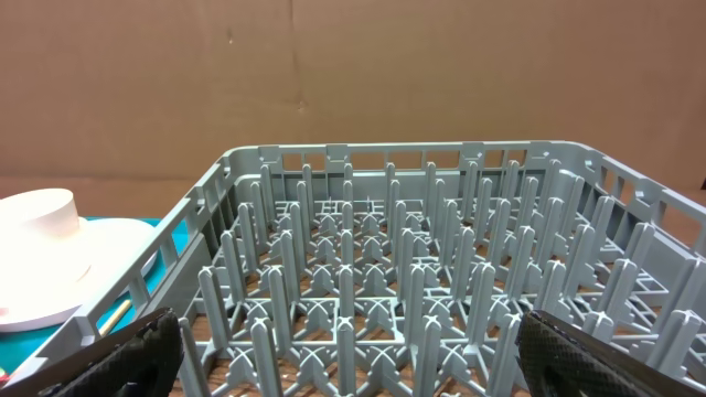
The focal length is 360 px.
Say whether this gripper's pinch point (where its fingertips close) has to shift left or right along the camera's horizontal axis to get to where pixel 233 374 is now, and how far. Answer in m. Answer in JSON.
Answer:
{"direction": "left", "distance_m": 0.085}

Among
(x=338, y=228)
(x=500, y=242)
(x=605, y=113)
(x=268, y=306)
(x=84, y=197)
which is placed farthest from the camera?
(x=84, y=197)

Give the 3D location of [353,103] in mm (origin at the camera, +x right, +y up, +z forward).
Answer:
(6, 150, 572)

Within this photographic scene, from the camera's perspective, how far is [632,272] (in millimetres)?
286

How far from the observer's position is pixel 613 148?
1.875ft

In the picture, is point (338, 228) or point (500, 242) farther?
point (338, 228)

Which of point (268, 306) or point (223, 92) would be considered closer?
point (268, 306)

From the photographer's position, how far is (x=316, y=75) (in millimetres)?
559

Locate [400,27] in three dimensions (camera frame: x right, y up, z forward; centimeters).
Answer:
(7.4, 24.8, 51.9)

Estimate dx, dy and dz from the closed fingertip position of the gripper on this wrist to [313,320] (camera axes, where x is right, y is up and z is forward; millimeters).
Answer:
(-31, -73, 218)

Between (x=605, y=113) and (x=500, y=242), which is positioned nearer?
(x=500, y=242)

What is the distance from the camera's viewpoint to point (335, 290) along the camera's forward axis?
35.4 centimetres

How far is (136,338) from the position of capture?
2.98 inches

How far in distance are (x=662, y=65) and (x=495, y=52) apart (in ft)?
0.788

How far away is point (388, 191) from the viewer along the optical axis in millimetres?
509

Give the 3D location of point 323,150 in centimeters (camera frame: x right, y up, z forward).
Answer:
(-3.6, 6.4, 49.3)

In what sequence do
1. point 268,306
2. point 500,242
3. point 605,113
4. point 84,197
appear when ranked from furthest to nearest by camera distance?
point 84,197 > point 605,113 > point 500,242 > point 268,306

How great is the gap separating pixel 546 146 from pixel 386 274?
0.299 metres

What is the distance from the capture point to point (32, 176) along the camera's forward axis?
68.3 cm

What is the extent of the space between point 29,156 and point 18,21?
0.239 metres

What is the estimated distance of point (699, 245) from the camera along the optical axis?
1.041ft

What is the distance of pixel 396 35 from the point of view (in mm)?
525

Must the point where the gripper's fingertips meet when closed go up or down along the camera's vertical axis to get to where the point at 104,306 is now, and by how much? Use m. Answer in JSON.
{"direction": "down", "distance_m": 0.036}

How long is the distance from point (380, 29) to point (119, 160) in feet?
1.699

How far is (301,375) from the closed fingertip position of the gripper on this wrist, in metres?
0.196

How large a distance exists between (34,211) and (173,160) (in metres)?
0.303

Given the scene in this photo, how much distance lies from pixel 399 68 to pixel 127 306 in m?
0.466
